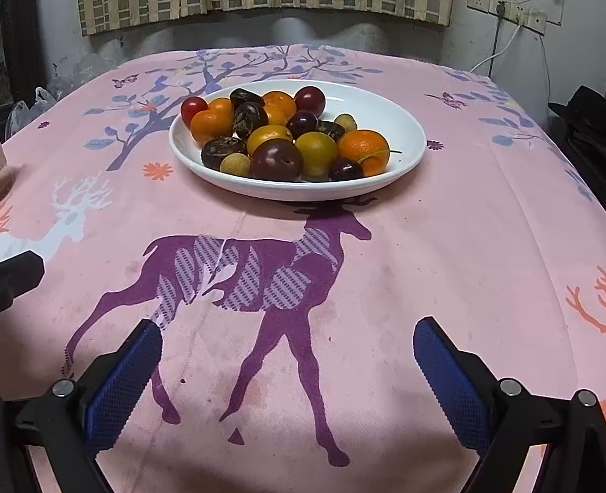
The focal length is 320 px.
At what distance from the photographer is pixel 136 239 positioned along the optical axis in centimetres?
22.0

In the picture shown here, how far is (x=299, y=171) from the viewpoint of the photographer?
0.771 ft

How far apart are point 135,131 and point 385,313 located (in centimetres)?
36.4

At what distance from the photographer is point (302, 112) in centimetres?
26.8

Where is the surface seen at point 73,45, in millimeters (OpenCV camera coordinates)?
(-1081, -943, 967)

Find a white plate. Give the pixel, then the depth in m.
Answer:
(395,114), 0.332 m

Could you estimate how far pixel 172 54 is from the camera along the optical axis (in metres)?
0.607

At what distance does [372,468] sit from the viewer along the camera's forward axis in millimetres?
120

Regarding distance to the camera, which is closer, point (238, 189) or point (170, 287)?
point (170, 287)

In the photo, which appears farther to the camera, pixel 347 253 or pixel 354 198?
pixel 354 198

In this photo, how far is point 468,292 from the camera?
19.0cm

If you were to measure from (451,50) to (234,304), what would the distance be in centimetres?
116.1

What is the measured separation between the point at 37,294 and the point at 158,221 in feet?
0.391

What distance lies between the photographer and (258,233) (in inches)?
8.94

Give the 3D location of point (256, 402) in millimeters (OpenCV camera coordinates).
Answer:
(-23, 79, 146)

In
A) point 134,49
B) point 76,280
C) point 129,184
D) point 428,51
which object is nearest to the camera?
point 76,280

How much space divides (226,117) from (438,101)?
0.349 m

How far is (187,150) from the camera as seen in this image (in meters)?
0.273
